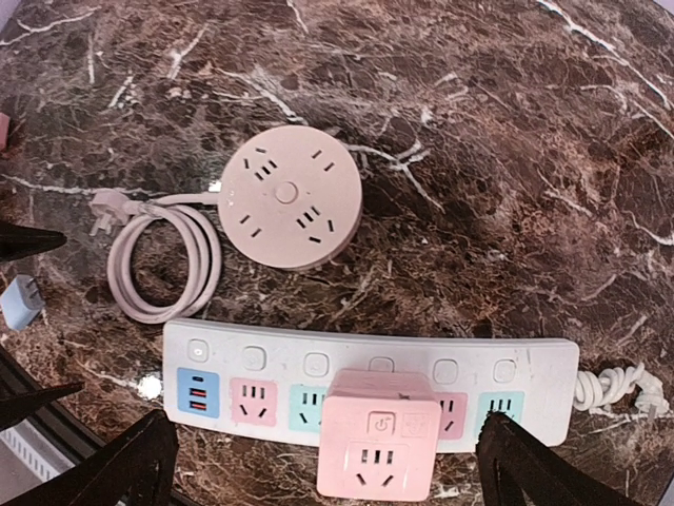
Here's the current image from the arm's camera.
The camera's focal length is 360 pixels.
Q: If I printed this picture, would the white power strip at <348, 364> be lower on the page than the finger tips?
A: No.
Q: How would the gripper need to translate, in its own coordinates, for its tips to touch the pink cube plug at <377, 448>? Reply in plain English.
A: Using the gripper's own axes, the move from the fingertips to the pink cube plug at <377, 448> is 0.024m to the right, 0.068m down and 0.041m forward.
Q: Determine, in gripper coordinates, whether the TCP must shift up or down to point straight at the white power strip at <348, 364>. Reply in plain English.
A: In the end effector's frame, pointing straight at the white power strip at <348, 364> requires the gripper to move down.
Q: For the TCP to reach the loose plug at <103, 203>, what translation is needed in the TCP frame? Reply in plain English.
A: My fingers reach the loose plug at <103, 203> once I move 0.180m to the left, 0.016m up and 0.179m forward.
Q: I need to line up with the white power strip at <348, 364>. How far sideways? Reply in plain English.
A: The horizontal offset in the image from the tool tip to the white power strip at <348, 364> is 0.012m to the right.
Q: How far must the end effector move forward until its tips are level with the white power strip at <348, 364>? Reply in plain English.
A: For the fingertips to be even with the white power strip at <348, 364>, the arm must advance 0.109m.
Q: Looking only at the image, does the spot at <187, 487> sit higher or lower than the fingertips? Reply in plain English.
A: The spot at <187, 487> is lower in the image.
